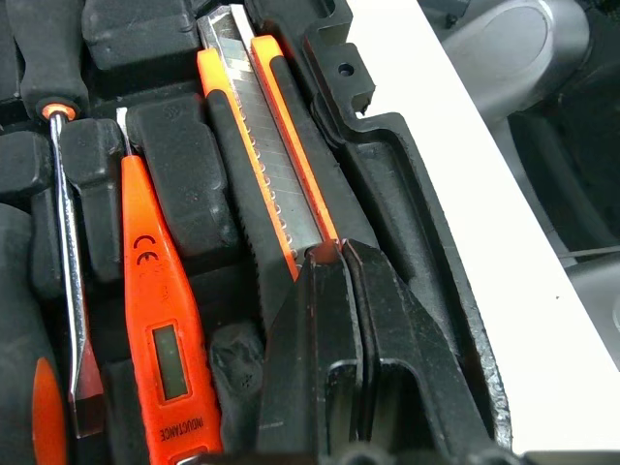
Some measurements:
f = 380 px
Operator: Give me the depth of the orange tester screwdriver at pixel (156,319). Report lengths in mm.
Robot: 89 millimeters.
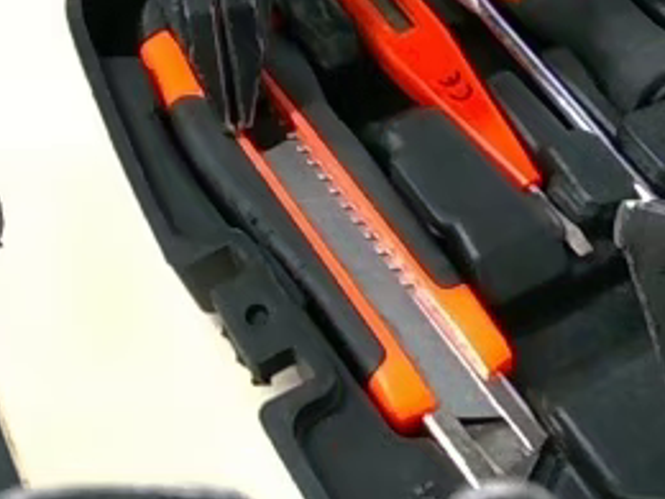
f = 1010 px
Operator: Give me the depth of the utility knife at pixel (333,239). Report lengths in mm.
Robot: 221 millimeters.
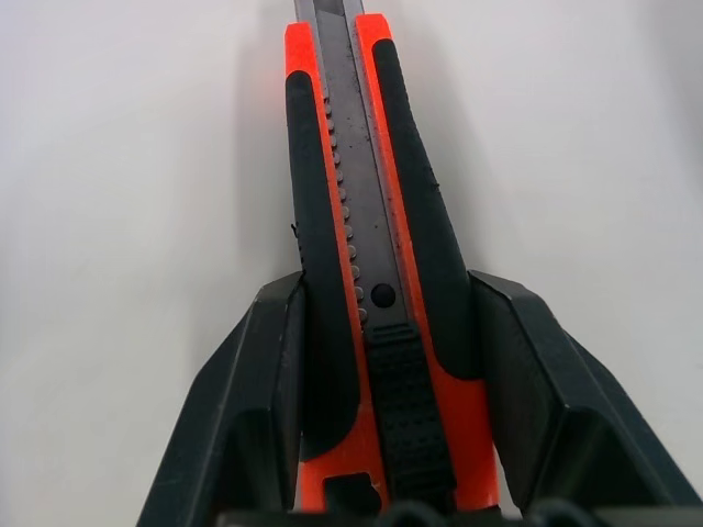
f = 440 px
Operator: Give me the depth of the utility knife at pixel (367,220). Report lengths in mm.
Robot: 95 millimeters.
